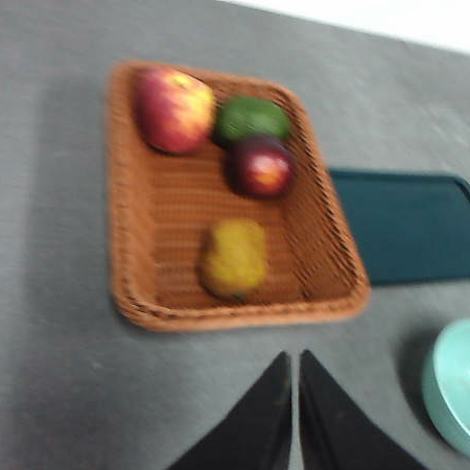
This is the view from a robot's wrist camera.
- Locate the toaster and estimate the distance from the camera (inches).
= Not found
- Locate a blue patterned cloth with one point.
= Blue patterned cloth not visible
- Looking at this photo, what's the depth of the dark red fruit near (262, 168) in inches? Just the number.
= 17.3
